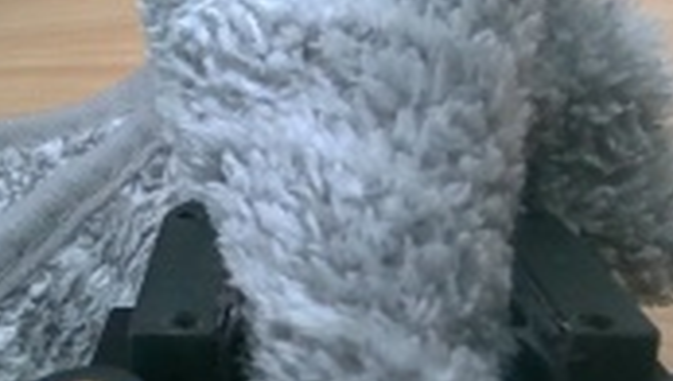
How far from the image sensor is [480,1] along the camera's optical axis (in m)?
0.082

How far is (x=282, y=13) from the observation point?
0.084m

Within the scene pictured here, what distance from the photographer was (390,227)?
0.080 meters

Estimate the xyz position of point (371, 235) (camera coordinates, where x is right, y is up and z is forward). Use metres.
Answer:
(0.003, -0.004, 0.080)

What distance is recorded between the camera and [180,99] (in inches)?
3.46

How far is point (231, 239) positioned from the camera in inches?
3.36

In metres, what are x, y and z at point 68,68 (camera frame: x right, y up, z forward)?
(-0.137, 0.062, 0.424)

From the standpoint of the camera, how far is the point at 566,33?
9.4 centimetres

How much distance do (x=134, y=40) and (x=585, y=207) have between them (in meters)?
0.346

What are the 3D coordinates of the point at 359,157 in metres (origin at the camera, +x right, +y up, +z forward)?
(0.002, 0.003, 0.081)

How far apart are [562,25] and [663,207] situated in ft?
0.086

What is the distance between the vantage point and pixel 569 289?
8.2 cm

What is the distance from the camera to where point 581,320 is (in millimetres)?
78

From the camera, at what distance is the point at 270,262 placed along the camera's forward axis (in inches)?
3.25

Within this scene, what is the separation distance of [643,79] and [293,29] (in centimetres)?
4.0
